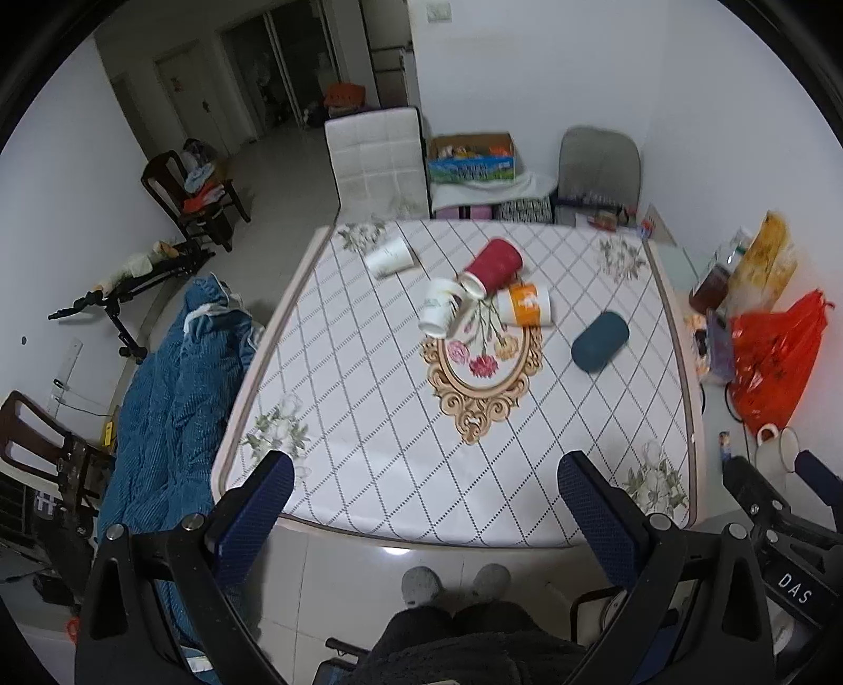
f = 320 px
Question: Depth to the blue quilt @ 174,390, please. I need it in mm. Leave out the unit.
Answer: 942

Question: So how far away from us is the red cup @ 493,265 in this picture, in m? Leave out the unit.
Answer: 0.572

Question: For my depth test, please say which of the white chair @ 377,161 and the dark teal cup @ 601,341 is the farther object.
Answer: white chair

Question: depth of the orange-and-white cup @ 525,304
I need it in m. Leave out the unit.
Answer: 0.507

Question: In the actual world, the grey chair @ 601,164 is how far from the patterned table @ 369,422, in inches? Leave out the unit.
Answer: 54.6

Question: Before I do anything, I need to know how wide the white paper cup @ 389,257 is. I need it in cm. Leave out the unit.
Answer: 6.9

